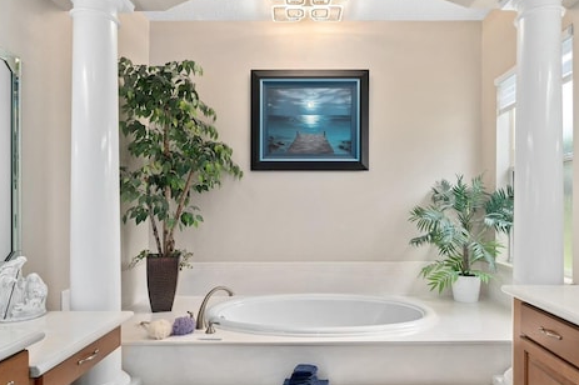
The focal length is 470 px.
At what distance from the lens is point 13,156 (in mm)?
2229

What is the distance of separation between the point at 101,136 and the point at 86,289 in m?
0.74

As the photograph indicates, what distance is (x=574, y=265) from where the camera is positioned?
2.39 metres

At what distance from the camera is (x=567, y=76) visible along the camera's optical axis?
2819 mm

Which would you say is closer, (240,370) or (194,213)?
(240,370)

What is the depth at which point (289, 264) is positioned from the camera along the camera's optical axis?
12.9 ft

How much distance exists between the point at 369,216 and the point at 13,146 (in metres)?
2.63

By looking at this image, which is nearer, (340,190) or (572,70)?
(572,70)

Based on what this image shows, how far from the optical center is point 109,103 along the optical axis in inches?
93.1

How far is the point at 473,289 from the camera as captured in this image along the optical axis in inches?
140

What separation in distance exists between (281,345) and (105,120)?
1.48 metres

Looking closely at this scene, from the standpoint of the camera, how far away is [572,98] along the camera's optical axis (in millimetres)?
2666

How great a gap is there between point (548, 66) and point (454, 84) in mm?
1796

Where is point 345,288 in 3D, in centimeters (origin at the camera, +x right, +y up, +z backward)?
(48, -81, -390)

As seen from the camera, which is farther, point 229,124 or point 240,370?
point 229,124

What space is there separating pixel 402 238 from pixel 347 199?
57 centimetres

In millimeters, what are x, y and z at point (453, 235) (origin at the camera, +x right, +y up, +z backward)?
(1217, -320, -3412)

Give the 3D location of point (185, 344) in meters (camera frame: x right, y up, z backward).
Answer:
(-0.57, -0.83, -2.58)

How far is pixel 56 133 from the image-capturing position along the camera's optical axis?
2.62 m

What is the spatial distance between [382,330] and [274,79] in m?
2.30

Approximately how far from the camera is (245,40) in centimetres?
402
